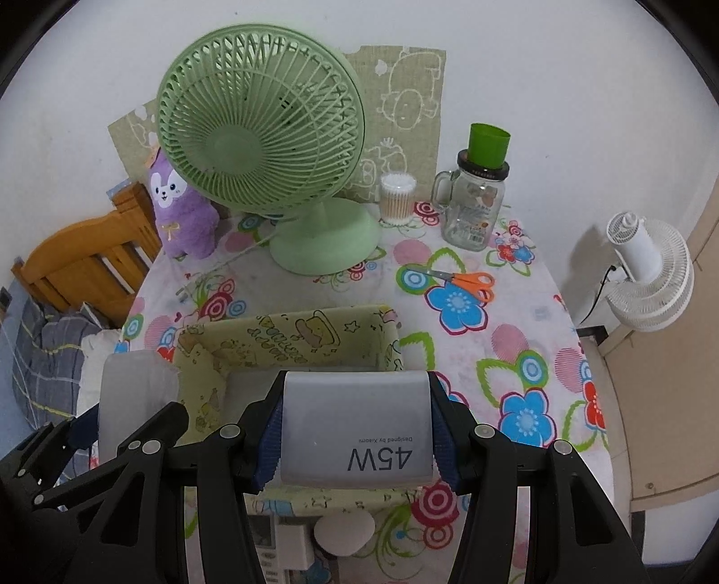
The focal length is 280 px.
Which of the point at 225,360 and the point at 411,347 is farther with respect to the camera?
the point at 411,347

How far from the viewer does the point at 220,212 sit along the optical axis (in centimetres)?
47.7

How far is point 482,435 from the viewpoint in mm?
72

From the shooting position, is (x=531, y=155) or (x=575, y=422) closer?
(x=575, y=422)

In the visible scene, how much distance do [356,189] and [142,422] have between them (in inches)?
18.33

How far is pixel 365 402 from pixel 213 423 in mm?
217

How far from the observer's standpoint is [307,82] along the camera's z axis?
149mm

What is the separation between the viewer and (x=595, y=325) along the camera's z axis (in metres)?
0.97

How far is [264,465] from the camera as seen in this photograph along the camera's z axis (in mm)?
71

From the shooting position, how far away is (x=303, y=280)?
37.8 centimetres

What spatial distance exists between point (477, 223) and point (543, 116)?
0.28 meters

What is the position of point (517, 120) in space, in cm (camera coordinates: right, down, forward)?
(27.4, -32.1, 33.5)

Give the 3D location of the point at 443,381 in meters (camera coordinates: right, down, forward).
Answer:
(0.093, 0.079, 0.282)

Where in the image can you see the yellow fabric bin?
[288,342]

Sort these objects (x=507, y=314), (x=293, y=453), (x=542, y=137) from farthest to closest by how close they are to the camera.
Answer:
(x=542, y=137) → (x=507, y=314) → (x=293, y=453)

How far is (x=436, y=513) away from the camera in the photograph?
0.662 feet

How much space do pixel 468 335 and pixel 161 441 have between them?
1.034 feet

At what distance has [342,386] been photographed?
99 millimetres
